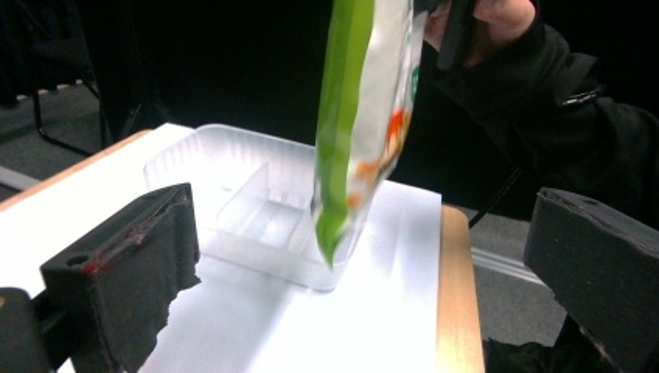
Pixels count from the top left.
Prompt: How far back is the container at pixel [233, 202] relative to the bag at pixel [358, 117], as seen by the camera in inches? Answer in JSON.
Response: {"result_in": 8.5}

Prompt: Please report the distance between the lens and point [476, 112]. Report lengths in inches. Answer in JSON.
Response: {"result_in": 13.4}

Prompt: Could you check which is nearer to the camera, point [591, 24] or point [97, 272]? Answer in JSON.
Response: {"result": "point [97, 272]"}

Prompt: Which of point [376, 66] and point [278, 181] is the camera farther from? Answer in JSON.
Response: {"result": "point [278, 181]"}

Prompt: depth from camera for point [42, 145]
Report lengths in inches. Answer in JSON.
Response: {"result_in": 63.4}

